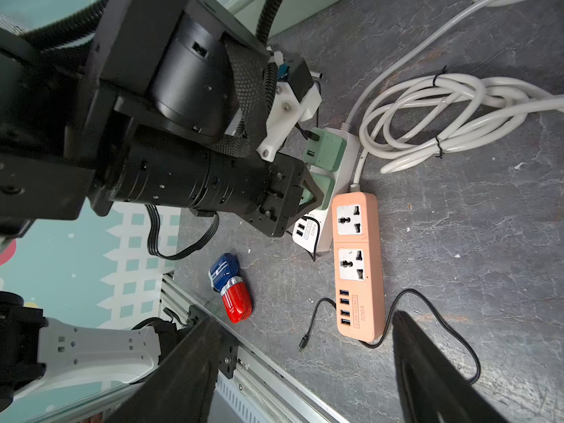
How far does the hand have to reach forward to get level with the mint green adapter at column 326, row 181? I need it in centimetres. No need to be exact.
22

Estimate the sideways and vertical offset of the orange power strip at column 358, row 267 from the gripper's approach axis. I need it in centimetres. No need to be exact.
right 6, down 11

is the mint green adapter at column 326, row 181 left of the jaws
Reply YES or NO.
NO

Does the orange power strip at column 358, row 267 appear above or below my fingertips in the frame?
above

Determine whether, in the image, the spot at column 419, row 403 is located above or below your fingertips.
below

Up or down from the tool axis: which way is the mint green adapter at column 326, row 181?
down

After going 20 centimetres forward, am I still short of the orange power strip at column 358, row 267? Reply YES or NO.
NO

